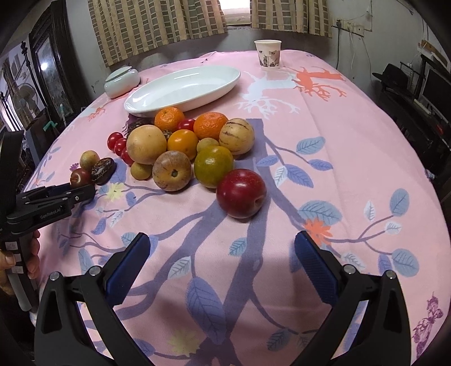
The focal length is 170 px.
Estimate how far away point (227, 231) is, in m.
0.144
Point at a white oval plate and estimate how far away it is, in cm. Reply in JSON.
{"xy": [188, 89], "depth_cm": 34.8}
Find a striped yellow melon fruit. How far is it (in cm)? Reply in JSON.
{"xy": [237, 136], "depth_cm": 17.0}
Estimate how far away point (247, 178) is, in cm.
13.2
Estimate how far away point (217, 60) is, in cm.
47.4
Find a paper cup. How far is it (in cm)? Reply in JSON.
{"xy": [268, 48], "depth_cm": 32.9}
